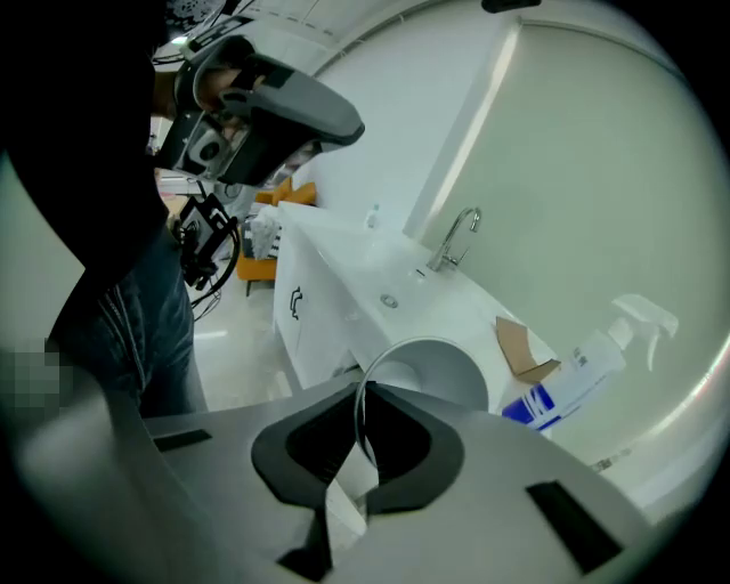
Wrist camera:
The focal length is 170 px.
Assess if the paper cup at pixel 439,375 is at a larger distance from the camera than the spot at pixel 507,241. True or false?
False
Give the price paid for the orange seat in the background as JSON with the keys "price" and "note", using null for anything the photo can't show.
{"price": null, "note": "The photo can't tell what was paid for it."}
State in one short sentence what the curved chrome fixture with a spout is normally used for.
It is a faucet, used for running water into a sink.
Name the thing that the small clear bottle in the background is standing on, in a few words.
On the white countertop.
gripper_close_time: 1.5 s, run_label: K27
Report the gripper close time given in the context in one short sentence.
The gripper close time is 1.5 s.
